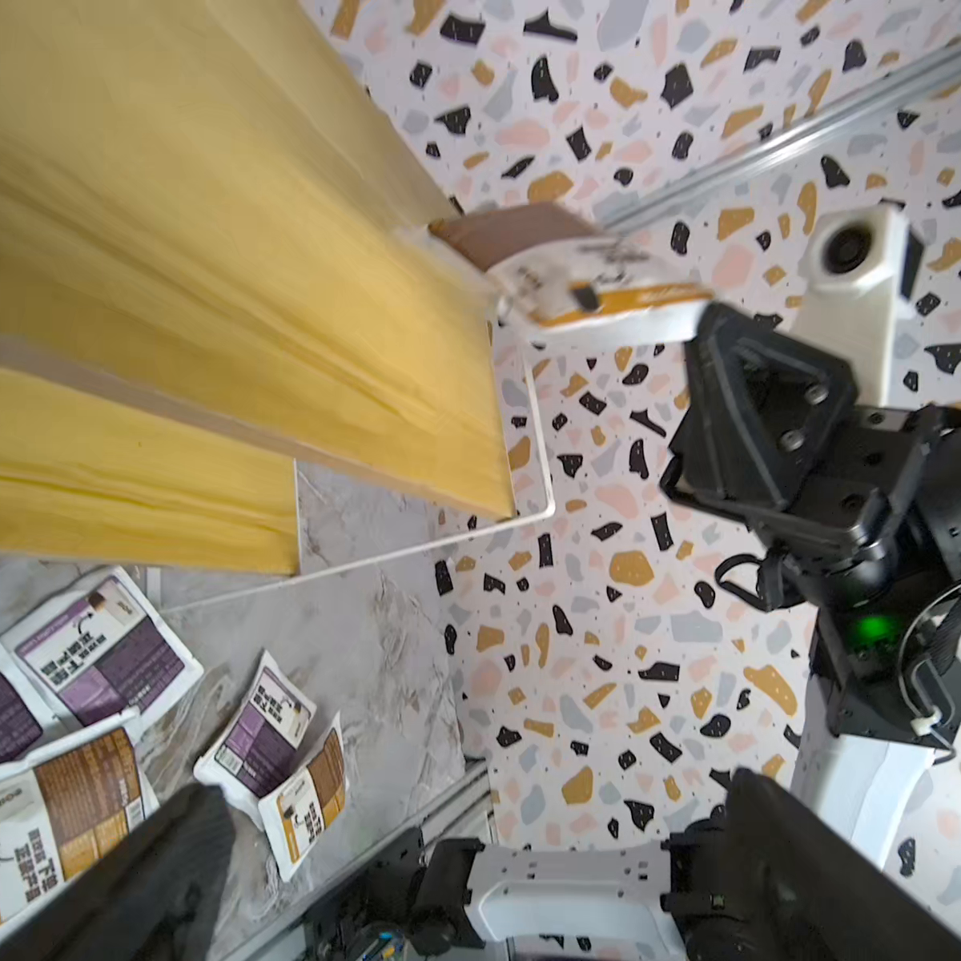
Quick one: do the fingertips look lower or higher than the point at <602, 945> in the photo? In the photo, the fingertips appear higher than the point at <602, 945>.
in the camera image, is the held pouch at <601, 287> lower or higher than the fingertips The held pouch at <601, 287> is higher in the camera image.
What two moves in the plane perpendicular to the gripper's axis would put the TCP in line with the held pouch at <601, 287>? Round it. Aligning the claw with the held pouch at <601, 287> in the gripper's frame takes 0.04 metres to the right and 0.07 metres up.
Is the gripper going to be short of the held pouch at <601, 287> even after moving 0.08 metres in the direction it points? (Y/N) Y
